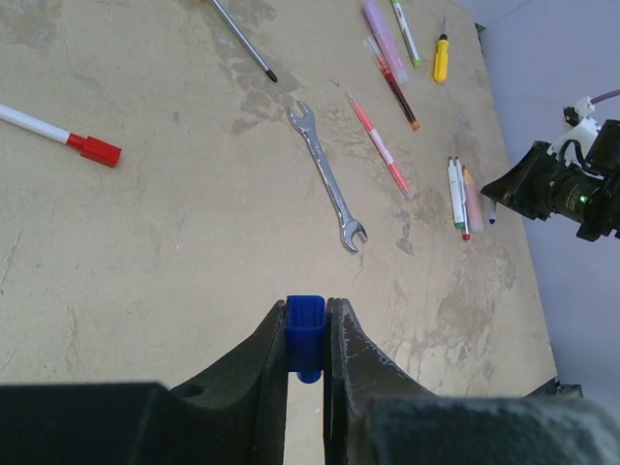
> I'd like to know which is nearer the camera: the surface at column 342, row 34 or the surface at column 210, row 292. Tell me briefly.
Should be the surface at column 210, row 292.
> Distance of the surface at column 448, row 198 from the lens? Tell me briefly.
It's 0.599 m away.
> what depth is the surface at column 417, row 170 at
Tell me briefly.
0.565 m from the camera.
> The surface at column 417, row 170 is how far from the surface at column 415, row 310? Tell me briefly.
That's roughly 0.194 m.
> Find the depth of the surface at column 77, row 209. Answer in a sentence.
The camera is 0.301 m from the surface at column 77, row 209.
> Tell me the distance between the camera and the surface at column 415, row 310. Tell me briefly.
Maybe 0.499 m.
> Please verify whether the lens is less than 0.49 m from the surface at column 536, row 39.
no
